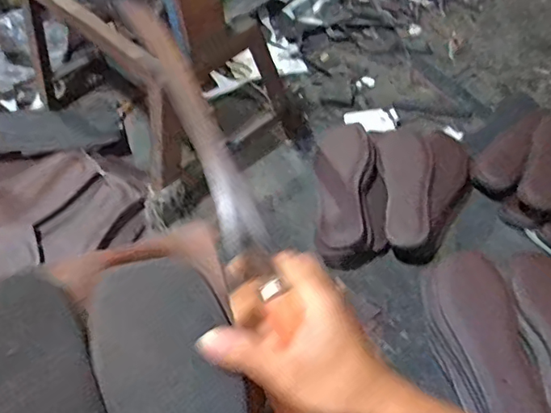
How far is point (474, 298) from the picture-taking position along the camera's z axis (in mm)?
673

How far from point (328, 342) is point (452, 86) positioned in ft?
2.905

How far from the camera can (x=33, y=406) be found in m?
0.304

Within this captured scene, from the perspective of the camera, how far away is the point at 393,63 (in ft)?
3.784

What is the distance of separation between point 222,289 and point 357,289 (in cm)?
44.2

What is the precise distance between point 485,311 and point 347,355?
1.251 ft

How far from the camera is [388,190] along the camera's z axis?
2.728 ft

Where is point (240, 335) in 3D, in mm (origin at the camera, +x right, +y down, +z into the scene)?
(-24, 88, 352)

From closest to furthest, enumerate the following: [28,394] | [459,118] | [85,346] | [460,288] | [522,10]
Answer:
1. [28,394]
2. [85,346]
3. [460,288]
4. [459,118]
5. [522,10]

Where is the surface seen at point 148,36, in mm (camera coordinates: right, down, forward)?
(-186, -248, 756)

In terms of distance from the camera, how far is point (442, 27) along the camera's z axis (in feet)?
4.053

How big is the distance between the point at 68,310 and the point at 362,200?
56.4 cm

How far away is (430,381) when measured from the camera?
69.9 centimetres

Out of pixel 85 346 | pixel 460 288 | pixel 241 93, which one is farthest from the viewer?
pixel 241 93

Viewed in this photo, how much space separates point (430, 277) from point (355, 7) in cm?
80.7

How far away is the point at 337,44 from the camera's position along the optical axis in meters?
1.201

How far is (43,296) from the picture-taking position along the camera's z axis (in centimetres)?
33.0

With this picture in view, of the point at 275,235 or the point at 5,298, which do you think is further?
the point at 275,235

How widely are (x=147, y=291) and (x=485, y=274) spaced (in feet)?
1.632

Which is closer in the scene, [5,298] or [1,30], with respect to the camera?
[5,298]

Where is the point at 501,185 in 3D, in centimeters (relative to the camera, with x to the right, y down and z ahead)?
(38.0, -3.6, 87.3)

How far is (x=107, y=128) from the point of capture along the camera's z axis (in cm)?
98.4

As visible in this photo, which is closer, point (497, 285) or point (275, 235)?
point (497, 285)
